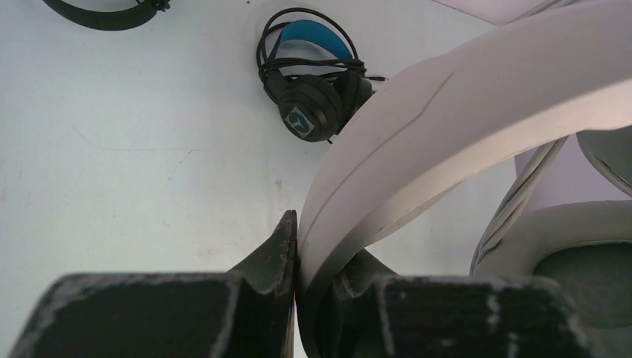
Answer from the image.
point (418, 198) z-depth = 68mm
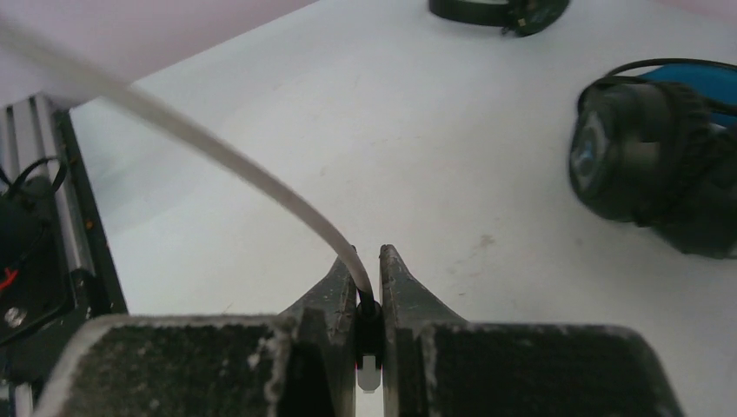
point (570, 108) z-depth = 387mm
